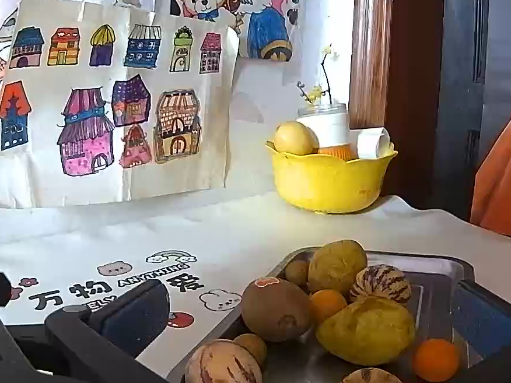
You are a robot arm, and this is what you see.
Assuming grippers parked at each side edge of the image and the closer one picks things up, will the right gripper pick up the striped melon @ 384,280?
yes
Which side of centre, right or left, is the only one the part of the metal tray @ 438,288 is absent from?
left
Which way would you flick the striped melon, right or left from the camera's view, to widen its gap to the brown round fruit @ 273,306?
right
